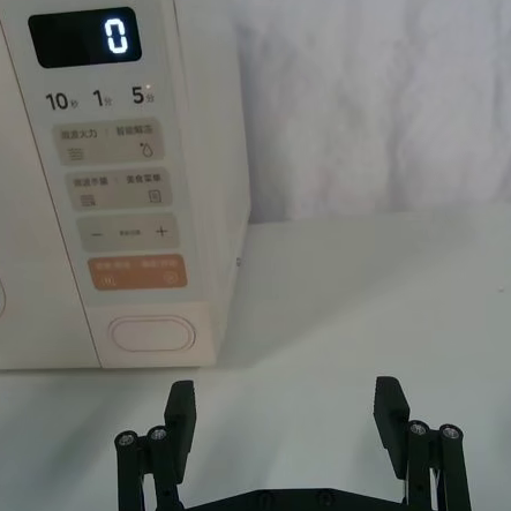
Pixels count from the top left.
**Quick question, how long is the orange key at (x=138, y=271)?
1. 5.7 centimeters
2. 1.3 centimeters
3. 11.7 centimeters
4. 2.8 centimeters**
1

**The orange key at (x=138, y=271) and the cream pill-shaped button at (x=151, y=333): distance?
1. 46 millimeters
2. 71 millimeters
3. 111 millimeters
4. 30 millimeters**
1

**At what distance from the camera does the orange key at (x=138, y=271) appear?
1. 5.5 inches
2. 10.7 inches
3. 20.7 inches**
2

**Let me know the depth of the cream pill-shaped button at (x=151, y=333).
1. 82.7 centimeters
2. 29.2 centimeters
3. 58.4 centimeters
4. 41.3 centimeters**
2

